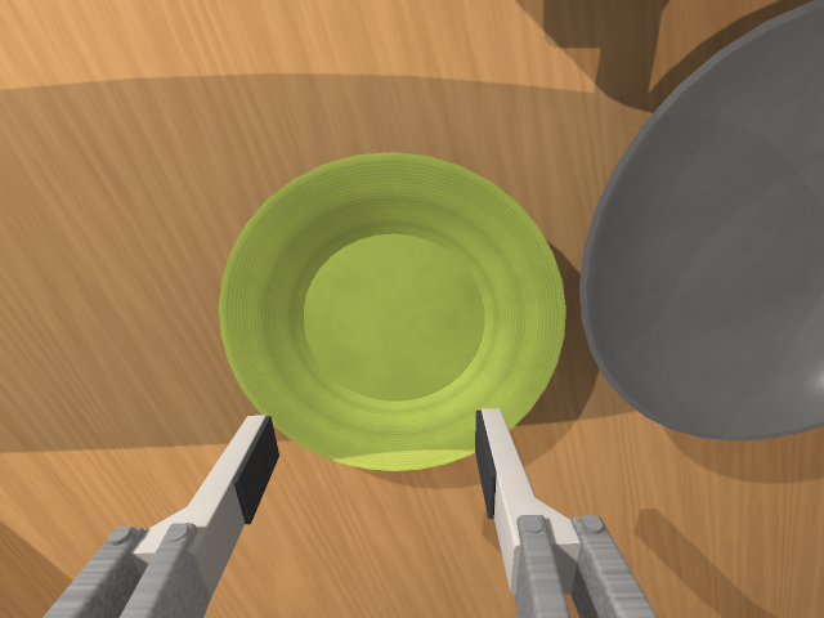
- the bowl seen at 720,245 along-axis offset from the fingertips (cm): 7
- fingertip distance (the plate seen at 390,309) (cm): 7
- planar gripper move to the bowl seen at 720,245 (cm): 17 right, 6 up
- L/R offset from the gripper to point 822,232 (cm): 21 right
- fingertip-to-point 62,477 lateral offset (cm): 21 left
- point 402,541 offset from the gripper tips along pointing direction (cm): 7
